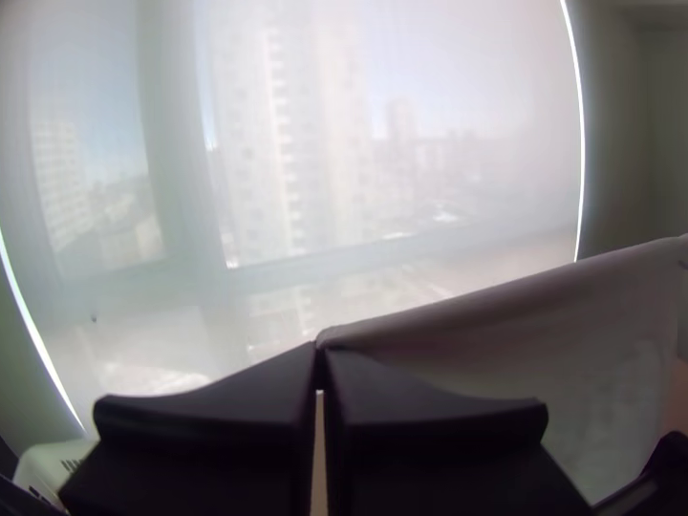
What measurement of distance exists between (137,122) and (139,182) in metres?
0.14

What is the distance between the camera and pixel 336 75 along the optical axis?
26.93 inches

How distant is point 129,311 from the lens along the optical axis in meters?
0.69

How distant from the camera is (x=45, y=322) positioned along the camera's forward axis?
61.7 centimetres

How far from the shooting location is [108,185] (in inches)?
23.43

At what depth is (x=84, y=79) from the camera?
1.637 feet

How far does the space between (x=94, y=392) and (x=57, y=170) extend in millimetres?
645

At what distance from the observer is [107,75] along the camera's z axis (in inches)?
20.38

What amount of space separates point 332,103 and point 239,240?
38.4 cm

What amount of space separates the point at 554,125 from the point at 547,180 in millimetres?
195

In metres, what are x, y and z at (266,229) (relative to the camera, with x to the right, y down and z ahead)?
(-0.180, -0.066, 0.748)

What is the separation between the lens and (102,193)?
0.59 meters

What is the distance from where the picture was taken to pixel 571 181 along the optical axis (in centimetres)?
97.8

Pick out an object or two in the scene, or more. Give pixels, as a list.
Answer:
- t-shirt (551, 333)

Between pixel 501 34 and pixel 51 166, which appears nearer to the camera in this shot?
pixel 51 166

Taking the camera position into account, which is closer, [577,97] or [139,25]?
[139,25]

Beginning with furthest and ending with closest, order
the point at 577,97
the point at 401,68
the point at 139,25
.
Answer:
the point at 577,97
the point at 401,68
the point at 139,25

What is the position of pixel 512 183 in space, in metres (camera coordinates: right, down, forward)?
(0.523, -0.228, 0.907)
